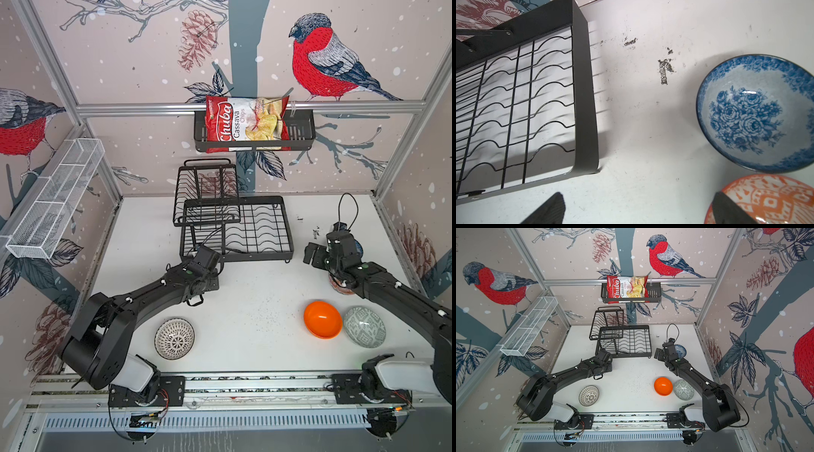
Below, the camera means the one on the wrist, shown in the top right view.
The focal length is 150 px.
Input: What is the distance between the orange-white patterned bowl near [797, 209] and the blue-white floral bowl near [764, 113], measured point to point?
Output: Best guess: 9.6 centimeters.
Input: What's the depth to the orange-white patterned bowl near [797, 209]?
Output: About 13.7 centimeters.
Input: Can you tell how far the blue-white floral bowl near [764, 113] is from the camera?
Output: 18.1 centimeters or so.
Input: What is the distance between the camera and the surface at [692, 171]?
Output: Depth: 19.4 centimeters.
Input: depth check: the surface at [709, 95] vs the surface at [591, 41], which is farther
Output: The surface at [591, 41] is the farther one.
